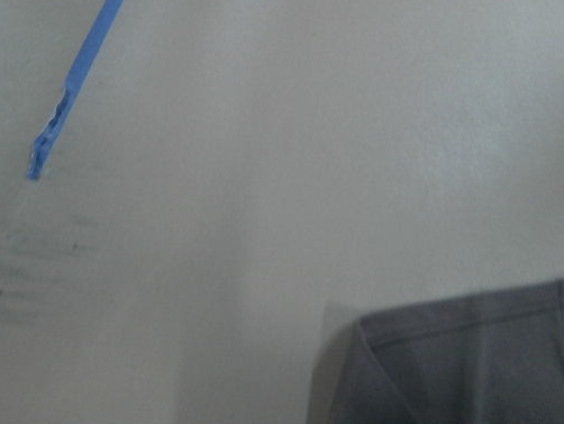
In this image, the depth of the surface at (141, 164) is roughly 27.7 cm.
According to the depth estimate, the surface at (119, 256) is 25.8 cm from the camera.
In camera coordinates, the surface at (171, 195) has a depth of 27.4 cm.
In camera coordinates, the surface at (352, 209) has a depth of 28.7 cm.
